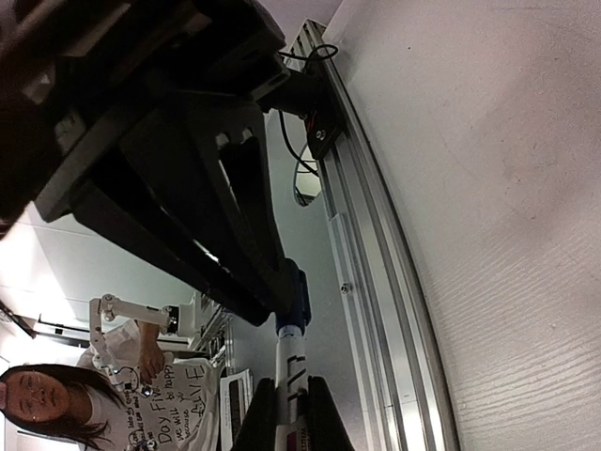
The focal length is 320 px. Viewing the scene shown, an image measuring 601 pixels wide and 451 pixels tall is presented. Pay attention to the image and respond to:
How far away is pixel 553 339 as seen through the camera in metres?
0.138

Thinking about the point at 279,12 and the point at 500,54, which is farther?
the point at 279,12

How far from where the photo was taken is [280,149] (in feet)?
1.897

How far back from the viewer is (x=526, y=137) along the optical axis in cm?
17.2

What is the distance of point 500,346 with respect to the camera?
0.171 metres

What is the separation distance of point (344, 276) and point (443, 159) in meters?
0.154

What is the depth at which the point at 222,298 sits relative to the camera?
10.5 cm

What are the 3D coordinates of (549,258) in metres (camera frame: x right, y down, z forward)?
(0.153, 0.019, 0.150)

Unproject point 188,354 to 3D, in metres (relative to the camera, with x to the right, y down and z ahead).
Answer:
(-0.367, 0.446, 1.027)

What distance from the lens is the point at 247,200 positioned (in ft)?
0.397

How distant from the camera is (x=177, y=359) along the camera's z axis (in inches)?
39.94

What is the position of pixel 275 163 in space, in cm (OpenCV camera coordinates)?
(-3.4, -11.8, 59.6)

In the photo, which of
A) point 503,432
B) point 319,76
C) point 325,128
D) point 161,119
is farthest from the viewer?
point 319,76

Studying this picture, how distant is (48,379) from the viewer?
638mm

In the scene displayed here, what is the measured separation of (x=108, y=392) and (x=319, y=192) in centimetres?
87.8

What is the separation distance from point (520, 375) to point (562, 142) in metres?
0.146

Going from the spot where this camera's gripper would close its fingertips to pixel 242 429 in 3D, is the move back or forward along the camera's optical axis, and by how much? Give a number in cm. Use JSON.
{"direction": "back", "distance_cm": 2.8}

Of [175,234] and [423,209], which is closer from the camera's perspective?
[175,234]

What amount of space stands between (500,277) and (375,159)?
18.9 cm

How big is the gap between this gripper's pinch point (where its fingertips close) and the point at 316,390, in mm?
12

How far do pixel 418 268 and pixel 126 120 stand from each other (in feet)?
0.798

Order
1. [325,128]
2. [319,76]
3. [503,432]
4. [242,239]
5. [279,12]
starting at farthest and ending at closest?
[279,12], [319,76], [325,128], [503,432], [242,239]

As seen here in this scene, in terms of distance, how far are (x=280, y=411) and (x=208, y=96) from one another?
0.093 metres

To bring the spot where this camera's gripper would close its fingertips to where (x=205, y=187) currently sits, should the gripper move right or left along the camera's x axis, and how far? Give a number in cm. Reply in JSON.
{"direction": "left", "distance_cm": 2.5}

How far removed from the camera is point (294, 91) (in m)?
0.410

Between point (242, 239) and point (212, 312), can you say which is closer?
point (242, 239)

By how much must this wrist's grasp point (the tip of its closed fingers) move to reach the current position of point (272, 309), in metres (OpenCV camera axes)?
(-0.009, -0.023, 0.015)
